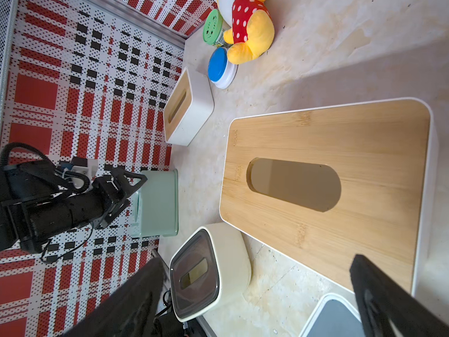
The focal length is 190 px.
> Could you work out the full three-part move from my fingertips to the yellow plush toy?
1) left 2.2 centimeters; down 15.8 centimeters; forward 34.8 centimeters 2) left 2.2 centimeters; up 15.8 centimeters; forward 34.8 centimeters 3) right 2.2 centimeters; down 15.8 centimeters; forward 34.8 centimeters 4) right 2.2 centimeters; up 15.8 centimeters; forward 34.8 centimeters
2)
